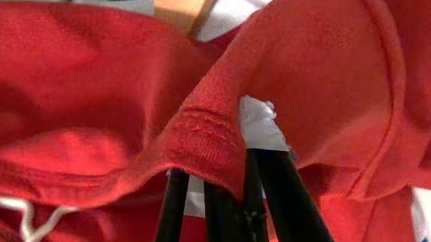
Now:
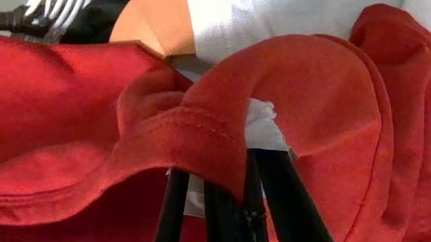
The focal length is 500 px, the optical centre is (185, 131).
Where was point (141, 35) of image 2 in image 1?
out of view
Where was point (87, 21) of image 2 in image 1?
out of view
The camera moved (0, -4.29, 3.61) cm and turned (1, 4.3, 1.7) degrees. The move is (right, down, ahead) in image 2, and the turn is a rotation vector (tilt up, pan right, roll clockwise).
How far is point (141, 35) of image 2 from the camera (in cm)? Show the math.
In image 1: out of view, so can't triangulate
Depth ~ 29.8 cm
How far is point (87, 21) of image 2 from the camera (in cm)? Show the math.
In image 1: out of view, so can't triangulate
Depth ~ 36.4 cm
